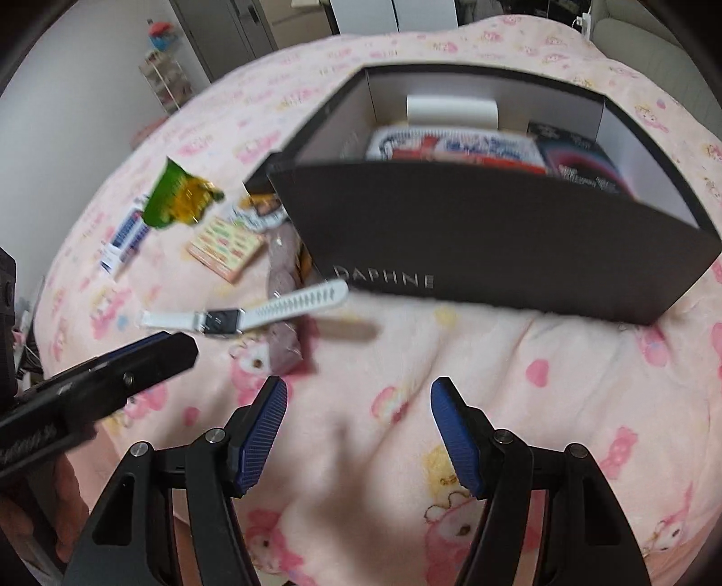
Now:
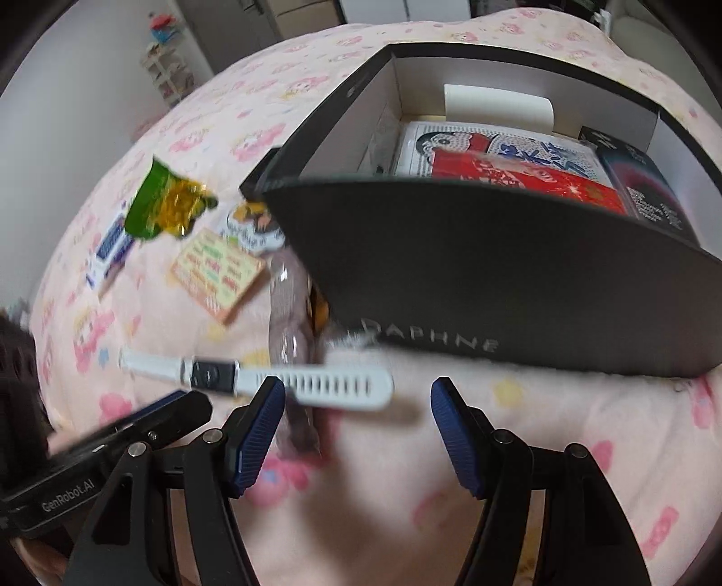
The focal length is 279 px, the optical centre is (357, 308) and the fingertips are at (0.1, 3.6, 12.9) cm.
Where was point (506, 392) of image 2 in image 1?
[445, 318]
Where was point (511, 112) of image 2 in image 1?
[461, 115]
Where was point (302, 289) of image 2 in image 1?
[293, 250]
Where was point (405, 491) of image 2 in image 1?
[366, 389]
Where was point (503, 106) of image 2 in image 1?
[455, 111]
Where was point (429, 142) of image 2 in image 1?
[390, 143]
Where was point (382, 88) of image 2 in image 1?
[357, 102]
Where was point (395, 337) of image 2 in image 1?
[360, 280]
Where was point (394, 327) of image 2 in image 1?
[357, 271]
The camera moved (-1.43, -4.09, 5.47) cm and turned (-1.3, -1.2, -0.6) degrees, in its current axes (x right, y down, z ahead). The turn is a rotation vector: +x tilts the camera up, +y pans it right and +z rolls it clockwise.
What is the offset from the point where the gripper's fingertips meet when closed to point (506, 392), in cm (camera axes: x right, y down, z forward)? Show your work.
In image 1: (445, 318)
Lens distortion: too large to triangulate
Estimated depth: about 12.1 cm
Right of the camera: about 7.5 cm
Down from the camera: about 4.2 cm
From the fingertips = (right, down, depth) - fingertips = (7.5, 4.2, 12.1) - (0.1, 3.6, 12.9) = (7.4, 0.6, -0.8) cm
Would closing now pinch that exact spot? no
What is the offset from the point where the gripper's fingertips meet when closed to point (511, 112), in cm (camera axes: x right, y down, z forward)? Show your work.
In image 1: (461, 115)
Lens distortion: too large to triangulate
Estimated depth: about 16.3 cm
Right of the camera: about 13.0 cm
Down from the camera: about -16.6 cm
From the fingertips = (right, down, depth) - fingertips = (13.0, -16.6, 16.3) - (0.1, 3.6, 12.9) = (12.9, -20.2, 3.4) cm
Would closing now pinch that exact spot? no
